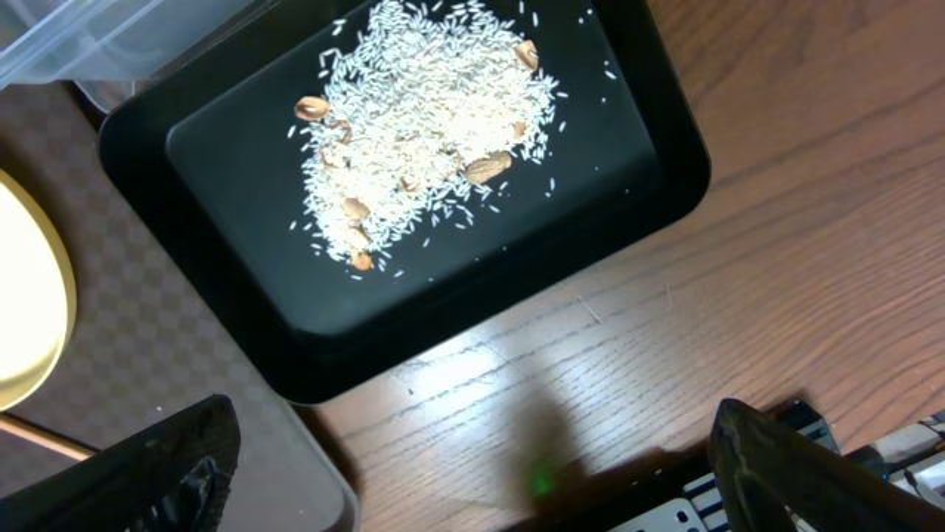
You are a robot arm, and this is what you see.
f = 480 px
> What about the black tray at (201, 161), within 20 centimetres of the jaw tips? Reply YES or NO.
NO
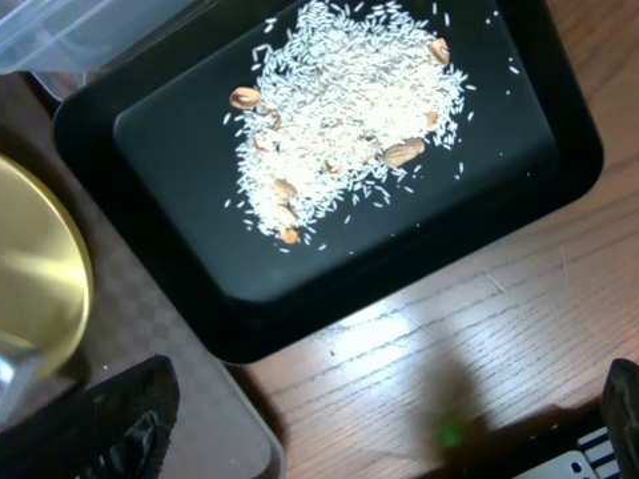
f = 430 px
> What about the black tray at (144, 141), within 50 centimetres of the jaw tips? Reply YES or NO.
YES
